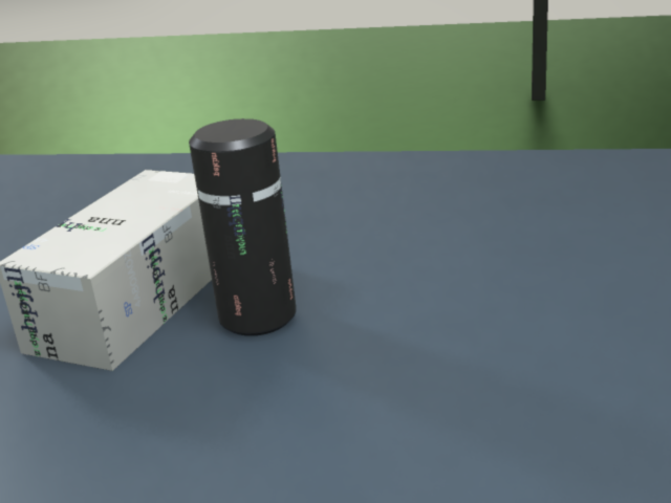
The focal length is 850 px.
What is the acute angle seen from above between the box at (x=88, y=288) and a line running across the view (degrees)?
67

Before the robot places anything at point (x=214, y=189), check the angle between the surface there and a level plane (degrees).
90

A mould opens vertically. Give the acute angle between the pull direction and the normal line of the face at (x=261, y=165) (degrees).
90

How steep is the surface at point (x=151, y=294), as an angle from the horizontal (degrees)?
90

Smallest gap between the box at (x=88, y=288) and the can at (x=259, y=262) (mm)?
34

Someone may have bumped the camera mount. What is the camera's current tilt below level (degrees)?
26

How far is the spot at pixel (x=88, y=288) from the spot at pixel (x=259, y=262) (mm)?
104

